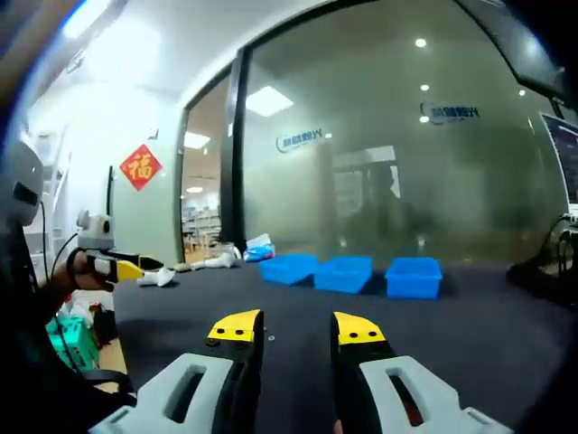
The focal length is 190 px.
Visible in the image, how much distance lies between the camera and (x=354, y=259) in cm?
53.4

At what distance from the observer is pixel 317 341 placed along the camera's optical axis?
231 millimetres

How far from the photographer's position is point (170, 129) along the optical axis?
1441 millimetres

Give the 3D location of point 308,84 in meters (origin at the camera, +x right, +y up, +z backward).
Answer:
(0.049, 0.660, -0.736)

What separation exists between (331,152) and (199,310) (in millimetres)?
677

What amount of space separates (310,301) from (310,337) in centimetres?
13.6

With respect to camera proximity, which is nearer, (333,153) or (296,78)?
(333,153)

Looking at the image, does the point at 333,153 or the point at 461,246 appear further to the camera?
the point at 333,153

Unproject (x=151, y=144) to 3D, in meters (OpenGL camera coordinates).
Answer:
(-1.388, 0.750, -1.301)

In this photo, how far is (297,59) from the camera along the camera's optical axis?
0.757 m

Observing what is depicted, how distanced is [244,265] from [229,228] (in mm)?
325

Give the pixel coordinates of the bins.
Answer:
(355, 271)

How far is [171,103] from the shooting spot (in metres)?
1.395

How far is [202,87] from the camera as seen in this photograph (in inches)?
51.60

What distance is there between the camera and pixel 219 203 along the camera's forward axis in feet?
4.179

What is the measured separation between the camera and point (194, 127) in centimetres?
149.1

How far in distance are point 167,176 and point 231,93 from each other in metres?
1.011

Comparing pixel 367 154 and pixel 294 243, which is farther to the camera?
pixel 294 243
